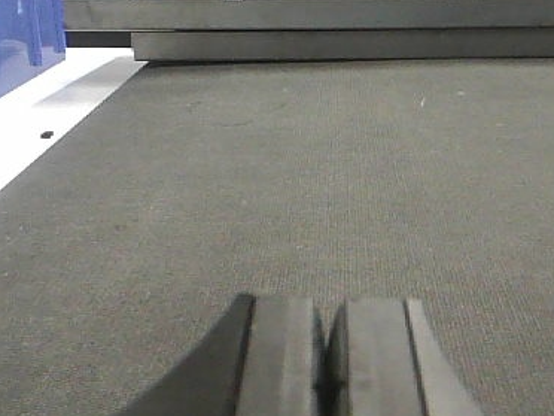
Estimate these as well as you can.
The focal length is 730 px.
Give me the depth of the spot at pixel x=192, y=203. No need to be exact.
56 cm
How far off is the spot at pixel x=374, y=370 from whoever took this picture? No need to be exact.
9 cm
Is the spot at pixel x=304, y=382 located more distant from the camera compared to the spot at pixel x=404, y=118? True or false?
false
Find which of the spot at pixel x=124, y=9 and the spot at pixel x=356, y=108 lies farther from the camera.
the spot at pixel x=124, y=9
